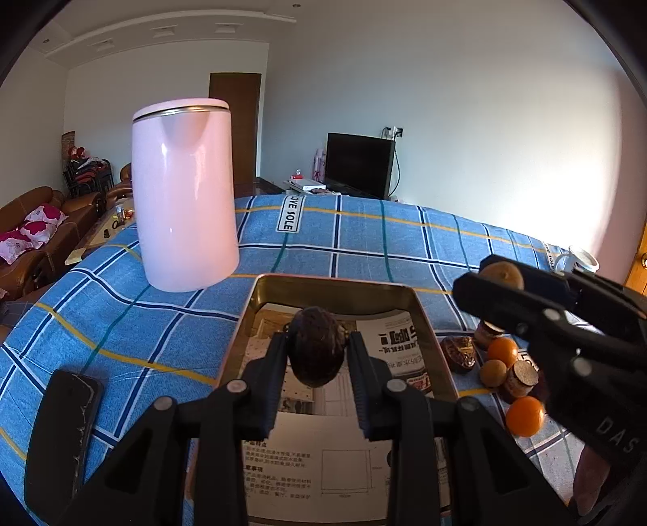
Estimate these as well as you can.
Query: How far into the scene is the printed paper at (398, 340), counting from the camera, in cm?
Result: around 22 cm
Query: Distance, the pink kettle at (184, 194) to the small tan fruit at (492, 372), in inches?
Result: around 14 in
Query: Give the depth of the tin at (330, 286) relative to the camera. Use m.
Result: around 0.23 m
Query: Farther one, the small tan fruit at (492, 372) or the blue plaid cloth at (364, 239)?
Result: the blue plaid cloth
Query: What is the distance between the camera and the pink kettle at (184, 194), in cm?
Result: around 22 cm
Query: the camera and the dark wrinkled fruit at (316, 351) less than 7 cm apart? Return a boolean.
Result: false
